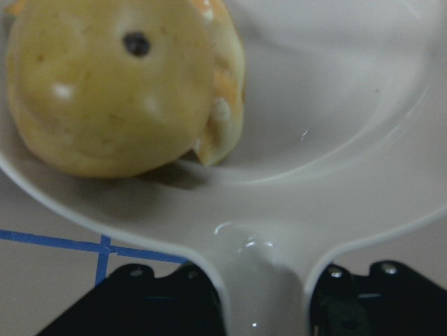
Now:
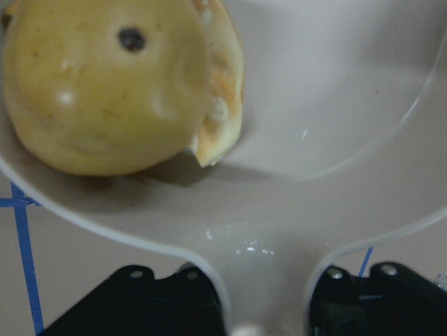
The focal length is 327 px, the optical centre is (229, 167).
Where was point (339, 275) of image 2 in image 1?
on the gripper
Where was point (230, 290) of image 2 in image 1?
moved
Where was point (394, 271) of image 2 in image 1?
on the gripper
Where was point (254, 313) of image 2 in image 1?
moved
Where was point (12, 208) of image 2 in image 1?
[98, 252]
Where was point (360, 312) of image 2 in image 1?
on the gripper
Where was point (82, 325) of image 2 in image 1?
on the gripper
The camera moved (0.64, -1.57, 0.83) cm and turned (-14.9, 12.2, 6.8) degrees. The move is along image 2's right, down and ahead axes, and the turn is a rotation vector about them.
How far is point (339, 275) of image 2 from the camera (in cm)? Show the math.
In image 1: it moves with the camera, so can't triangulate
Depth ≈ 11.3 cm
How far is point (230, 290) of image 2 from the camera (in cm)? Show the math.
In image 1: it moved, so can't triangulate
Depth ≈ 11.6 cm
